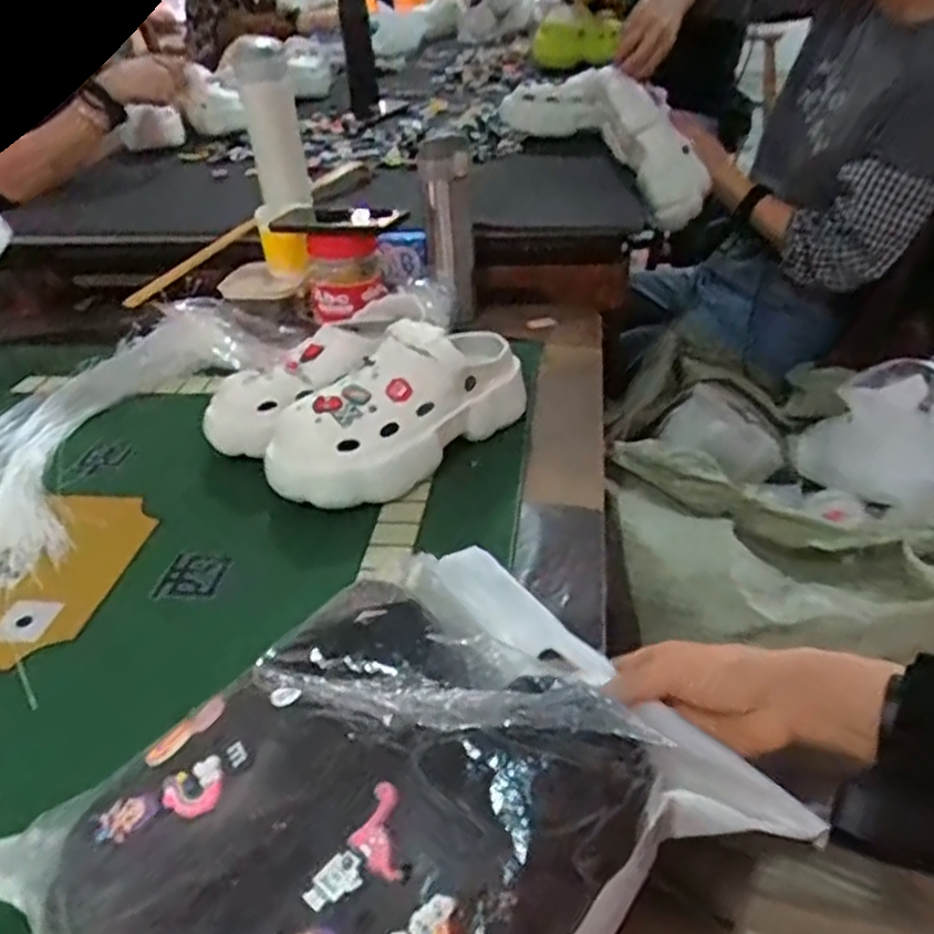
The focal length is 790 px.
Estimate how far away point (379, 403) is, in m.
0.703
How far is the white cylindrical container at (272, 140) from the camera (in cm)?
101.5
